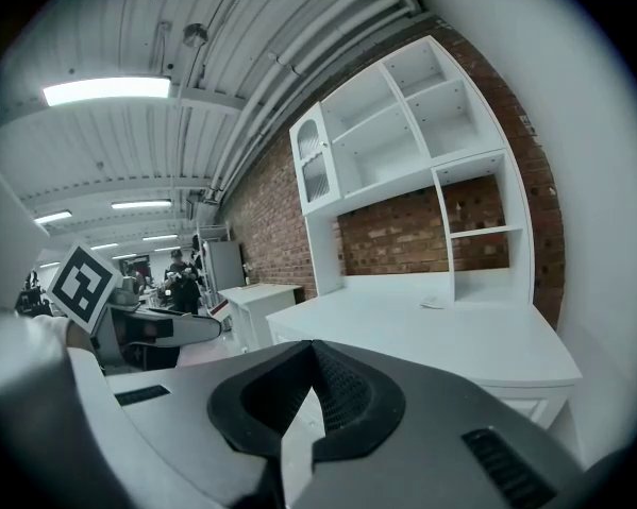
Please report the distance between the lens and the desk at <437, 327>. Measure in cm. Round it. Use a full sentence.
The desk at <437, 327> appears at a camera distance of 37 centimeters.

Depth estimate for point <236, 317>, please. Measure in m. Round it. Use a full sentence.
In camera coordinates, point <236, 317> has a depth of 1.66 meters.

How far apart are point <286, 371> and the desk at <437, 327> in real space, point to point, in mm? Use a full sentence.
The distance separating point <286, 371> and the desk at <437, 327> is roughly 485 millimeters.

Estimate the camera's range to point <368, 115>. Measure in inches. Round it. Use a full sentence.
In this image, the depth of point <368, 115> is roughly 32 inches.

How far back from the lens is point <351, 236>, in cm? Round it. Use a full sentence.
In this image, the depth of point <351, 236> is roughly 111 centimeters.

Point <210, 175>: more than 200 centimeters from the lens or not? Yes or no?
yes

